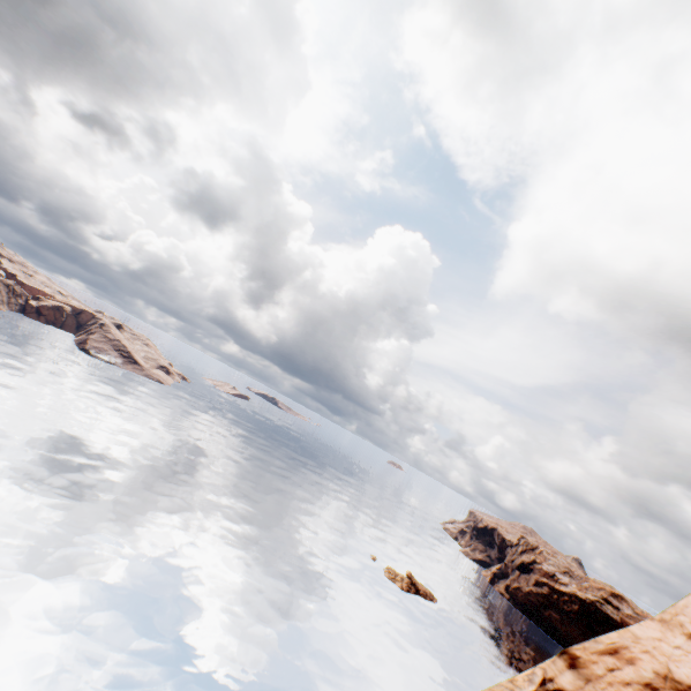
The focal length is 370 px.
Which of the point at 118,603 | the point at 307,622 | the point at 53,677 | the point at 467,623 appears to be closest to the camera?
the point at 53,677

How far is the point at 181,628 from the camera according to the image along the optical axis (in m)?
31.4

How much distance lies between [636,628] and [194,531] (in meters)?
51.1

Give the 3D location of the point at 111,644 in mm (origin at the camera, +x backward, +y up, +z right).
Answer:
(-26804, -21455, -16728)

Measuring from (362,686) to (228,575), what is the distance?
17.5 metres

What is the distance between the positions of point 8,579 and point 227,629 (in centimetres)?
1768

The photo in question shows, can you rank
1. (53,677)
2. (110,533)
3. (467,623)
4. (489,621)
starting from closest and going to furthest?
1. (53,677)
2. (110,533)
3. (467,623)
4. (489,621)

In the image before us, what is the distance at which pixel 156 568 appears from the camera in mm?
37007

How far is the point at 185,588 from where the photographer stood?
36.2 meters

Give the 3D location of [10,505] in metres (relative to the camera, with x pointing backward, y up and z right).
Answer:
(-35.01, -15.08, -31.22)

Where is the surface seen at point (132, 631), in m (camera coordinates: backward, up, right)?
(-28.66, -21.99, -16.31)

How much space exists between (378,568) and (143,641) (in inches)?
1916

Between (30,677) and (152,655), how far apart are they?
775 centimetres

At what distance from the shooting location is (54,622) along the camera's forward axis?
26205 millimetres

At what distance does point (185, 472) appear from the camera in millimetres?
64305

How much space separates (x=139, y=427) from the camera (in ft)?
244

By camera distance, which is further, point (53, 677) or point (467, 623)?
point (467, 623)

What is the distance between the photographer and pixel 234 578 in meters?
42.1

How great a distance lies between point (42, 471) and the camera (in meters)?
42.9

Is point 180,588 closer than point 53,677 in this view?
No

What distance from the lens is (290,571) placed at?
49.9 meters

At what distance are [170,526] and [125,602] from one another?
14.9 meters

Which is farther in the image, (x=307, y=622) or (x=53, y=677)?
(x=307, y=622)
